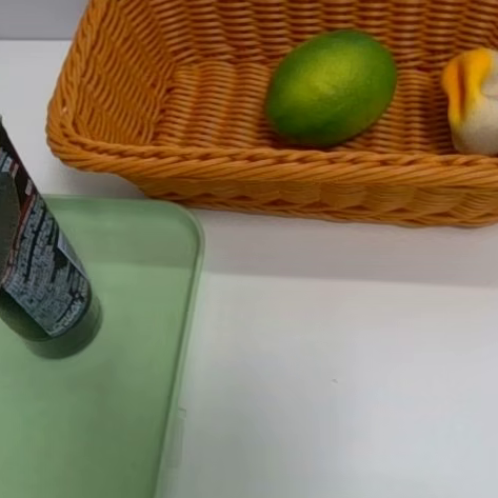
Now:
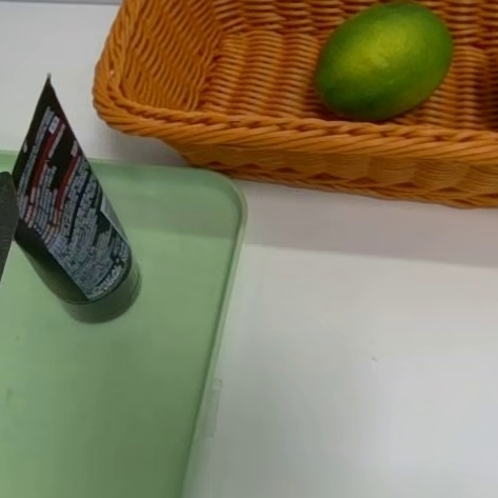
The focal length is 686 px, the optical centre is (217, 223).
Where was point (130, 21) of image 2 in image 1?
[81, 58]
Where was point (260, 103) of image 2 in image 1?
[214, 133]
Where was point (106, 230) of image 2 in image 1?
[64, 266]
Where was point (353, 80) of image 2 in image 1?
[301, 108]
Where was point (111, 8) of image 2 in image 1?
[63, 45]
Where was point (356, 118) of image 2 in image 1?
[306, 145]
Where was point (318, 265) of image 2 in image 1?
[277, 290]
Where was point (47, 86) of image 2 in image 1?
out of view
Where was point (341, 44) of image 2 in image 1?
[289, 73]
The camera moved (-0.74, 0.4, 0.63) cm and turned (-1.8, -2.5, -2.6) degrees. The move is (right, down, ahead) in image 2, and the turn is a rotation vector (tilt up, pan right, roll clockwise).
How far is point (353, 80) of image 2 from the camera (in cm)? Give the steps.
In image 1: (301, 108)
Lens distortion: small
Without the rotation = (301, 108) rotated by (1.8, 2.5, 2.6) degrees = (338, 90)
Shift in x = 338 − 353 = -15 px
Pixels from centre = 338 − 217 = 121 px
Depth = (focal length × move right − pixels from centre × move ahead) / shift = (686 × (-0.74) − 121 × 0.63) / (-15) = (-507.64 − 76.23) / (-15) = -583.87 / (-15) = 38.9 cm
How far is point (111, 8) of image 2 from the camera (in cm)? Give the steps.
In image 1: (63, 45)
Lens distortion: small
Without the rotation = (63, 45) rotated by (1.8, 2.5, 2.6) degrees = (102, 17)
Shift in x = 102 − 111 = -9 px, too small to triangulate
Depth ≈ 54.0 cm
